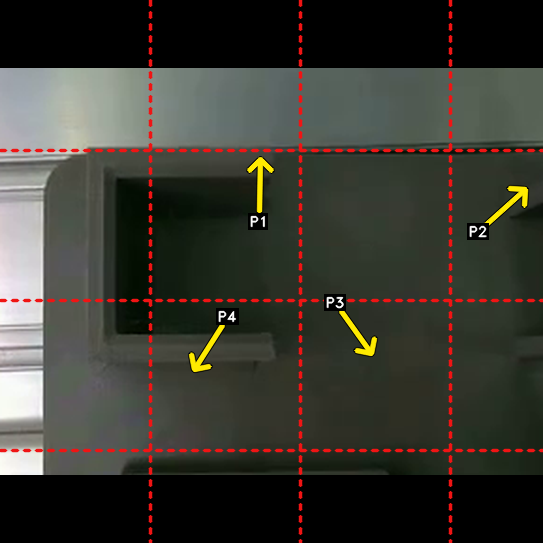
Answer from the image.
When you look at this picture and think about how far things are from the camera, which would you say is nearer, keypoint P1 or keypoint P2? Keypoint P1 is closest.
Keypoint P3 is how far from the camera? 17.3 centimeters or so.
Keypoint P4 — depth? Roughly 16.8 centimeters from the viewpoint.
